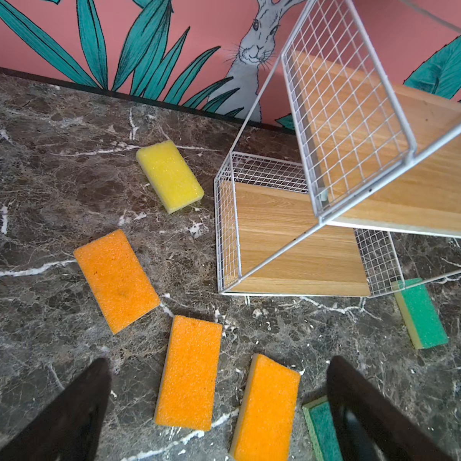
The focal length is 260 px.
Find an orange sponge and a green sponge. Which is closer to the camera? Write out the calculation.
Orange sponge: pixel (122, 290), depth ≈ 34.3 cm
Green sponge: pixel (427, 333), depth ≈ 48.2 cm
Depths: 34.3 < 48.2
Closer to the camera: orange sponge
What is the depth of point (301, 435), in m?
0.36
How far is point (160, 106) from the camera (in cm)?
51.8
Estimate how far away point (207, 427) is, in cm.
31.3
